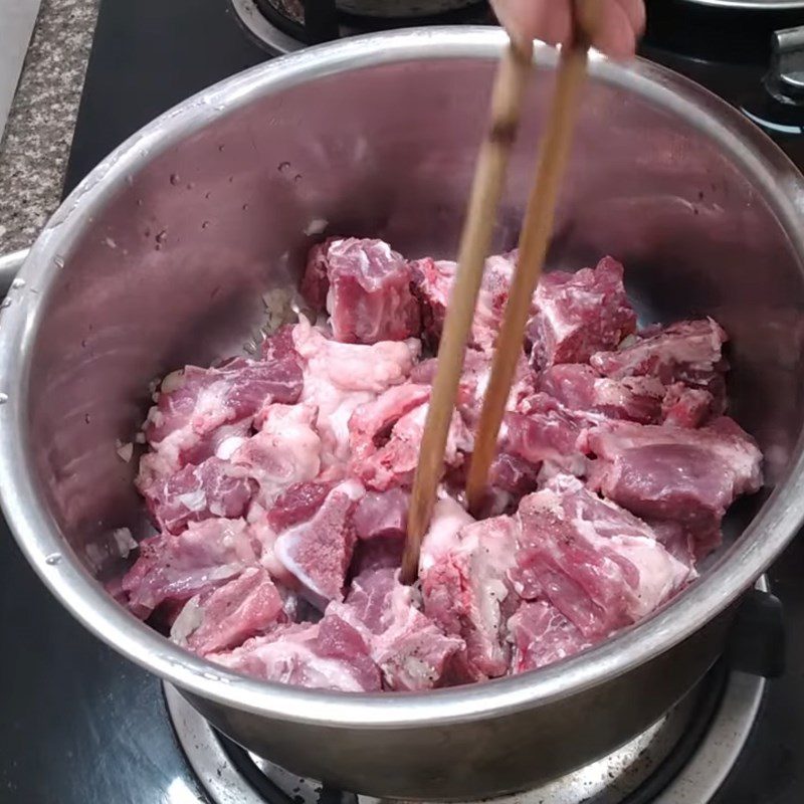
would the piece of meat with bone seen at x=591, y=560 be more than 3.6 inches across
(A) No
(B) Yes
(A)
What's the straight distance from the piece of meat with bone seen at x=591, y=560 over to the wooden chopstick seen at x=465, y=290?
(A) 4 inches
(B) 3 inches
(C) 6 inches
(A)
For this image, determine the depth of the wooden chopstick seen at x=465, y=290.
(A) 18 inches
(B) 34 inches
(A)
